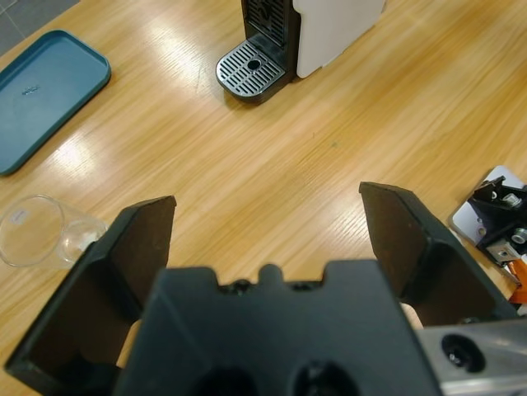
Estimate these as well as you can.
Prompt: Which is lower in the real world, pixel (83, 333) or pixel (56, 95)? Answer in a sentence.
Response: Of pixel (83, 333) and pixel (56, 95), pixel (56, 95) is lower.

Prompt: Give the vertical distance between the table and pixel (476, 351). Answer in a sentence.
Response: Pixel (476, 351) is 25.0 cm above the table.

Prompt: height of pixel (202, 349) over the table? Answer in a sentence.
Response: Measured up from the table, pixel (202, 349) is at 25.5 cm.

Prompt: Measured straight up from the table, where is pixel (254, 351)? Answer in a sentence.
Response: Measured up from the table, pixel (254, 351) is at 25.5 cm.

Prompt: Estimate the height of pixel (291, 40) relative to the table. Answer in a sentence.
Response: Measured up from the table, pixel (291, 40) is at 6.9 cm.

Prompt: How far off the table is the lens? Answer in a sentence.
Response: The lens's height over the table is 30.2 cm.

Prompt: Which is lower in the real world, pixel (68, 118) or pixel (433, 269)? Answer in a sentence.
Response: The one that's lower is pixel (68, 118).

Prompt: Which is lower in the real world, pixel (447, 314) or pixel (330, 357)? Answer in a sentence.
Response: The one that's lower is pixel (447, 314).

